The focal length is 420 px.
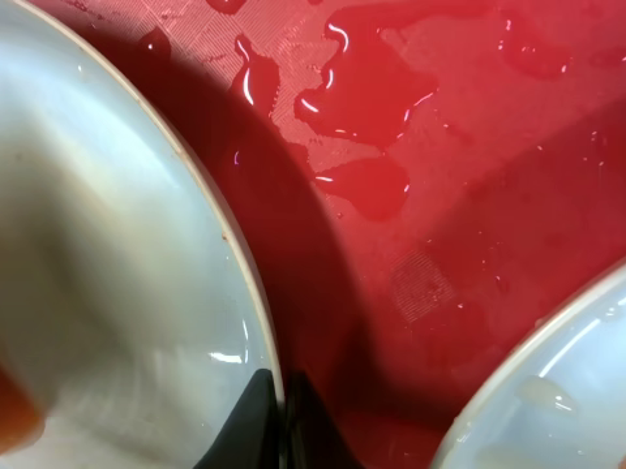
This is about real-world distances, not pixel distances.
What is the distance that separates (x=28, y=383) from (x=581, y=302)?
142mm

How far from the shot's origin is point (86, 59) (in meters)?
0.089

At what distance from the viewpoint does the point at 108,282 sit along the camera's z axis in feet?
0.340

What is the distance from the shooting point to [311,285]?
3.71 inches

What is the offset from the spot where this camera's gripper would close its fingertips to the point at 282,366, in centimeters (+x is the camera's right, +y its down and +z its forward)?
(0.0, -0.3, 0.6)

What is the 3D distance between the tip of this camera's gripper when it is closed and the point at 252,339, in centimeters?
1.2

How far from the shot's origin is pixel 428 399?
0.093 m

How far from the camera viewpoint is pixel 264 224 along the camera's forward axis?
9.4 centimetres

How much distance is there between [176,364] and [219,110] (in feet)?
0.207

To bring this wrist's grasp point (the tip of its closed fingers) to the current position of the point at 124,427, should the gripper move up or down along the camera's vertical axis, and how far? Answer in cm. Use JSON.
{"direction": "down", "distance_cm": 2.0}

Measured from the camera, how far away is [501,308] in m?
0.085

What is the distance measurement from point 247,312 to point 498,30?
2.90 inches

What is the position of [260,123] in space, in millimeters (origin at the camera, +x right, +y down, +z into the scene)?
(-11, -24, 89)

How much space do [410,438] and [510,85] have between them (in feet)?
0.248

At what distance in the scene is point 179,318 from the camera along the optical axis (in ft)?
0.330

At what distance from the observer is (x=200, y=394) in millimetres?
105

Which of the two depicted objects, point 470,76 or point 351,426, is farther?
point 351,426

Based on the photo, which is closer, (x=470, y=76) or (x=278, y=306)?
(x=470, y=76)

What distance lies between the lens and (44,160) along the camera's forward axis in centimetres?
10.0

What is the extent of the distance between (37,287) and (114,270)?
0.028 m

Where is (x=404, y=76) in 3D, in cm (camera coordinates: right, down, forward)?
(1.7, -2.9, 8.0)

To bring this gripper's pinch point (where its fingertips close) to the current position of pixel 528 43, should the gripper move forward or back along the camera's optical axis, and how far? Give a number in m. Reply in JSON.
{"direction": "back", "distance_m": 0.020}

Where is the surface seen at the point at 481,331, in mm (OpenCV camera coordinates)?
(33, 19, 87)

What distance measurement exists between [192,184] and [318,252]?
0.103 ft
